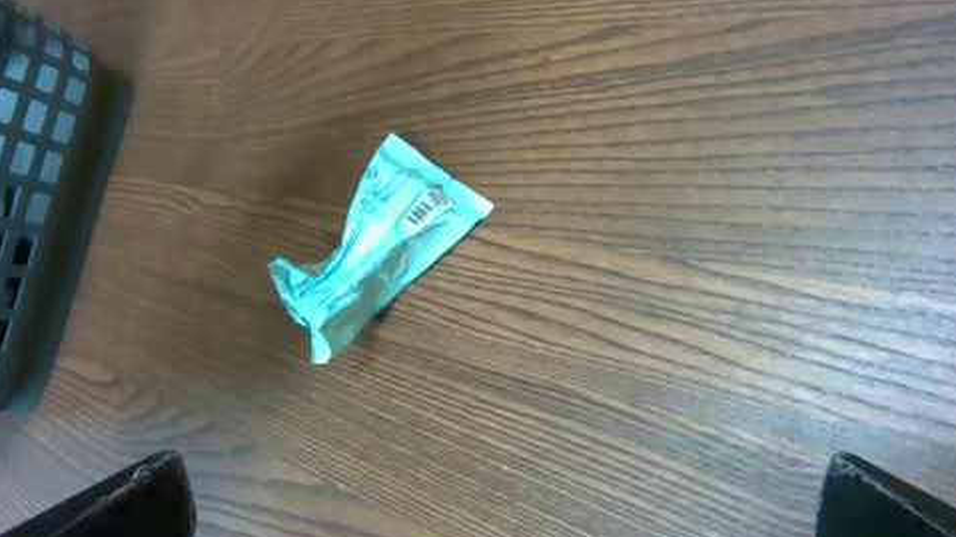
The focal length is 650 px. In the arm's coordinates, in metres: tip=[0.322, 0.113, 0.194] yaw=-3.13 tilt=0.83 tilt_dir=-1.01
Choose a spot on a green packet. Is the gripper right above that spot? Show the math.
Green packet: pixel (416, 212)
Going straight down, the gripper lands at: (748, 447)
Error right in the picture ≈ -0.158 m
Error up in the picture ≈ 0.119 m
Picture right, in the arm's axes = (cos(yaw), sin(yaw)) = (cos(-3.13), sin(-3.13)) = (-1.000, -0.012)
Picture up, in the arm's axes = (-sin(yaw), cos(yaw)) = (0.012, -1.000)
Move = error right * picture right + error up * picture up = -0.158 * (-1.000, -0.012) + 0.119 * (0.012, -1.000) = (0.159, -0.117) m
New position = tip + move = (0.322, 0.113) + (0.159, -0.117) = (0.481, -0.004) m
Distance to move = sqrt(0.159^2 + (-0.117)^2) = 0.197 m
Lined up (within 0.02 m)? 0.197 >= 0.02, so no
